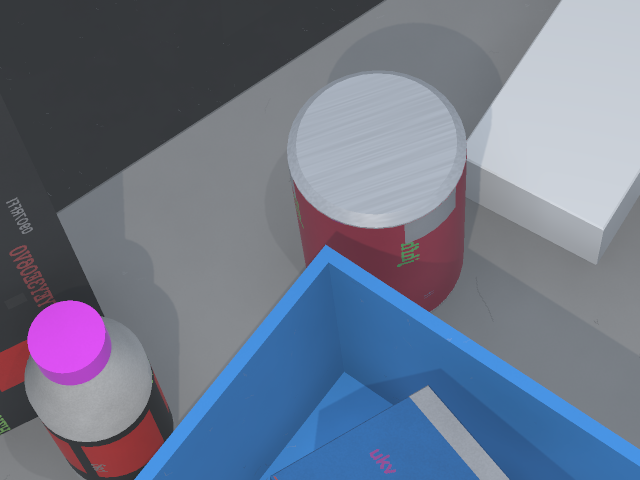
Tell me the distance between the can near (383, 181) and the bottle near (95, 392). Answer: 142 mm
depth of the point at (262, 261) relative to the can near (383, 181), how much more Answer: 110 mm
How far off is the point at (85, 291) from whoever took this picture? Answer: 665 mm
does the point at (82, 390) sit closer to the lens than the point at (253, 20) does
Yes or no? Answer: yes
Say the depth of the bottle near (95, 392). Answer: 634 mm
For this image, determine the depth of the point at (508, 451). Answer: 676 mm
